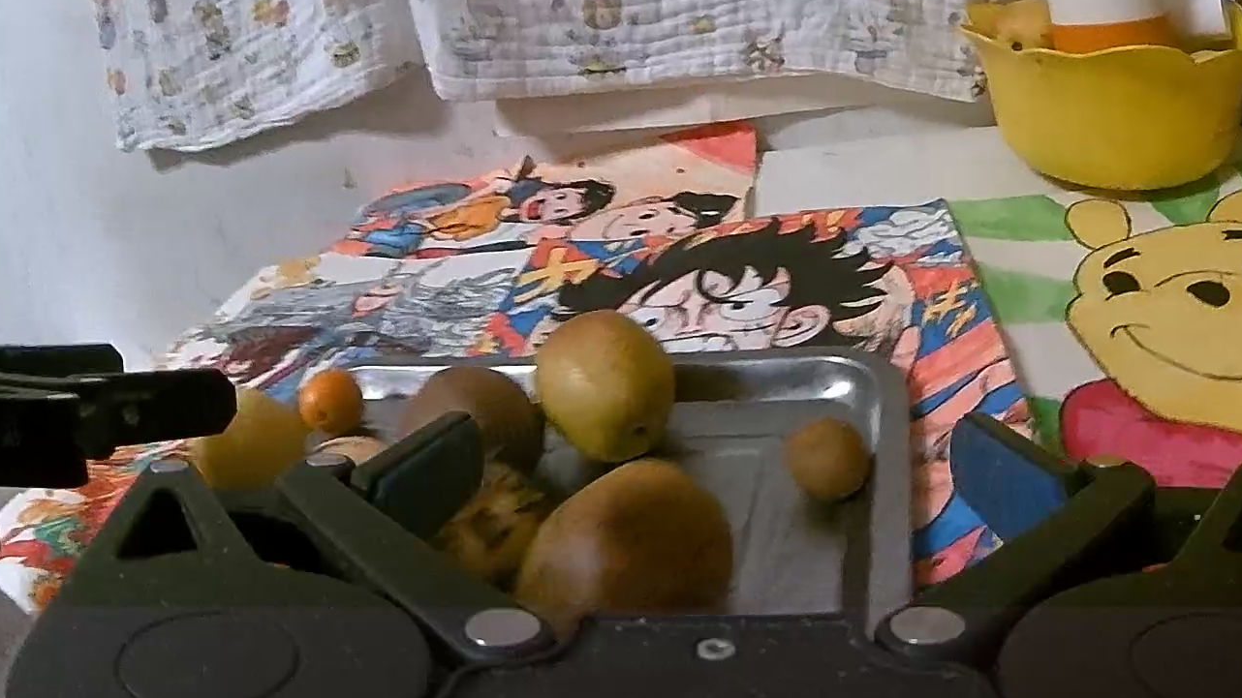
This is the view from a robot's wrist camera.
[request] Which of the small round fruit @ (823,453) or the Pooh drawing @ (1227,348) has the larger y coordinate if y increases upward in the image? Return JSON.
[reply] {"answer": "the Pooh drawing"}
[request] Project the centers of the Pooh drawing @ (1227,348) and the small round fruit @ (823,453) onto the image's horizontal axis. Which end of the resulting interval, right or left, comes from the small round fruit @ (823,453)? Return JSON.
[reply] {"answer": "left"}
[request] From the camera's viewpoint, would 'go left of the small round fruit @ (823,453)' be a good hint for finding the Pooh drawing @ (1227,348)? Return JSON.
[reply] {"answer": "no"}
[request] Claim one: the large fruit @ (603,379) is longer than the small round fruit @ (823,453). Claim two: the large fruit @ (603,379) is shorter than the small round fruit @ (823,453). Which one can be rejected, claim one or claim two? Return JSON.
[reply] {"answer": "claim two"}
[request] Is the large fruit @ (603,379) less likely than the small round fruit @ (823,453) to fit entirely within the robot hand? Return JSON.
[reply] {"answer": "yes"}
